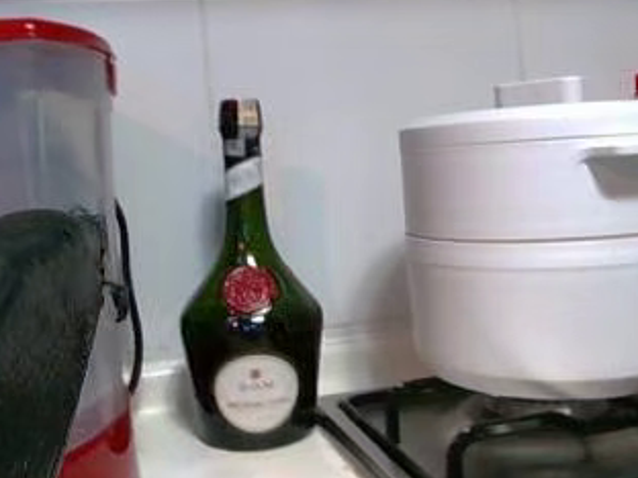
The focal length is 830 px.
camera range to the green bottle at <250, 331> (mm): 560
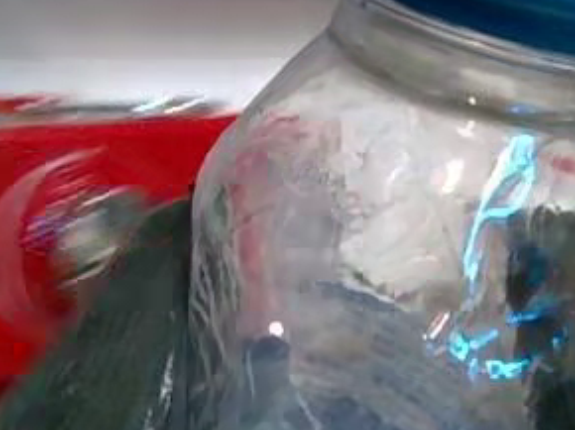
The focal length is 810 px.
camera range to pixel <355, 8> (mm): 71
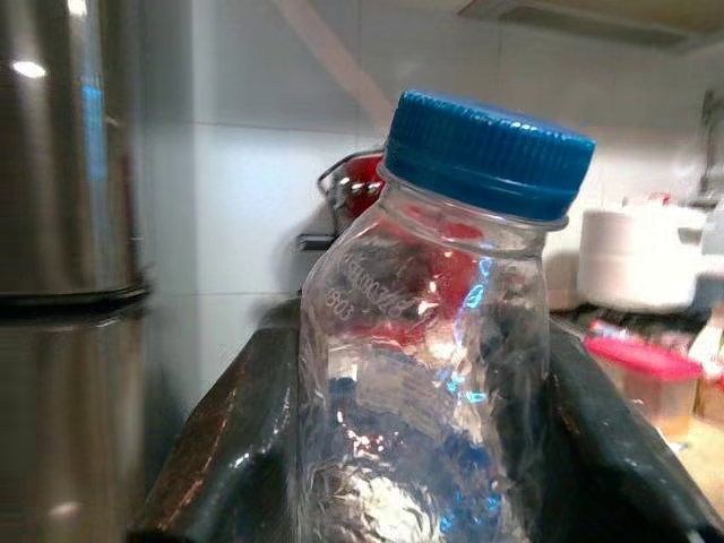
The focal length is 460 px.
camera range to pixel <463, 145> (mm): 62
